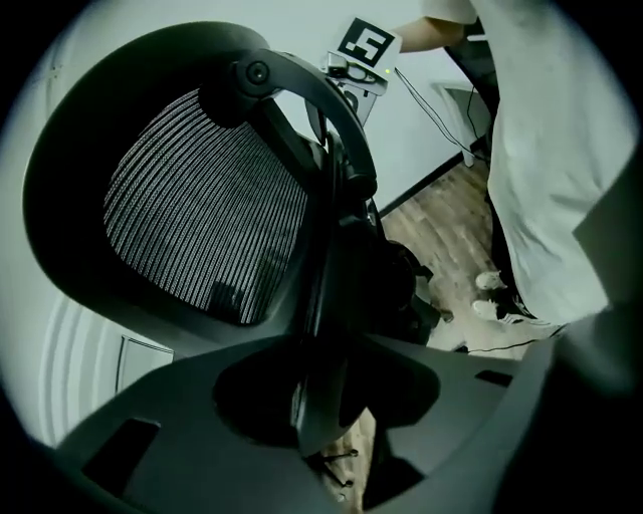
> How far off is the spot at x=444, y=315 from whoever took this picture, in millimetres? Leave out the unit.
728
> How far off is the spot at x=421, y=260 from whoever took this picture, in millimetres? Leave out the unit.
976
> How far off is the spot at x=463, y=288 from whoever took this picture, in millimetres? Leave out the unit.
708
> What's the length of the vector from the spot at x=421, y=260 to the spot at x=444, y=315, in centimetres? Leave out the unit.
41.0
